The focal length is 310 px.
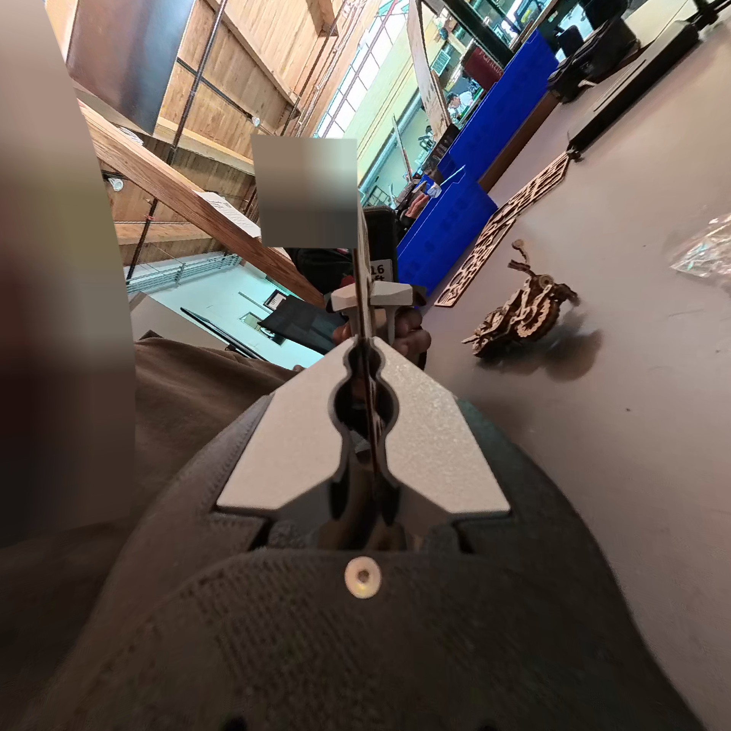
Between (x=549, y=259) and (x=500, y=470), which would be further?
(x=549, y=259)

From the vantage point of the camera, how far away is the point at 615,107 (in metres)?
0.378

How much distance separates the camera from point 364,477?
32.5 centimetres

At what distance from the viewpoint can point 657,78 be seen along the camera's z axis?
0.350 m

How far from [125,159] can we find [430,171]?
1.844 metres

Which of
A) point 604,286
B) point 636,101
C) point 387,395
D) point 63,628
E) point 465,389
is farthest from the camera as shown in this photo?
point 636,101

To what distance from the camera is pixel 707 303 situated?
165mm

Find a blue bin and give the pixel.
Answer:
(475,174)

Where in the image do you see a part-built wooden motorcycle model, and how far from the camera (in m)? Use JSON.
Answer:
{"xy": [525, 313], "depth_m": 0.234}

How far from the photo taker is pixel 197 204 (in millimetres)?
1860

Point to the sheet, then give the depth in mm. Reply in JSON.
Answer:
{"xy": [358, 284], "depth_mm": 141}

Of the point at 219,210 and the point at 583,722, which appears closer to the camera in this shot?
the point at 583,722

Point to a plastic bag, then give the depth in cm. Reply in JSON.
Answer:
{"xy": [707, 246], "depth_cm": 18.4}

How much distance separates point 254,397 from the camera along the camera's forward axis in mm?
385

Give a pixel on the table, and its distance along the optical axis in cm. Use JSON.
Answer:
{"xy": [593, 436], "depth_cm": 17.7}

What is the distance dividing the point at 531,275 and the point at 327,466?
25.7 centimetres

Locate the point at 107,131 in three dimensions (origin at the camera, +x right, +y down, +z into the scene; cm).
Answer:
(-145.4, -131.9, 173.2)

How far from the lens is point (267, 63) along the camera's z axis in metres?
3.775

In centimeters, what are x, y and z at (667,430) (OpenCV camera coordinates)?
(14.6, 3.1, 14.8)

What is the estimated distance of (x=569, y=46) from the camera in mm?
563

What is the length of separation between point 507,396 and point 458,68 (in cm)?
645.6
